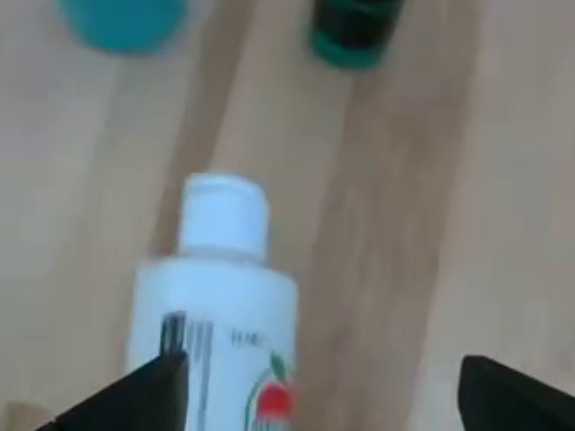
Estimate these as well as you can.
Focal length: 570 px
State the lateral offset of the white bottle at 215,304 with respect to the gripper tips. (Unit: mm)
Looks like 26 mm left.
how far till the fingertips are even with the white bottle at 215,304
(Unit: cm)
Still 4.6 cm.
